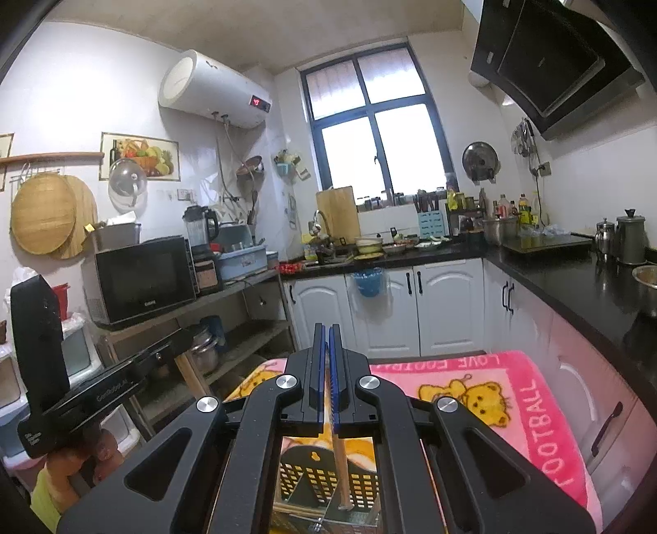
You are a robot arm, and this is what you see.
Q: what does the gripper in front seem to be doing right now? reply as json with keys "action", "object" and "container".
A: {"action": "picking up or putting in", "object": "long wooden utensil", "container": "slotted basket"}
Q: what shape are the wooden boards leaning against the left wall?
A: round, like discs
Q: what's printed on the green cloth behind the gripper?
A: the cloth is actually pink, and it has yellow cartoon animals and some lettering on it.
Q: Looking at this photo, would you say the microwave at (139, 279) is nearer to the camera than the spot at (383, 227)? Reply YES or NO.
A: YES.
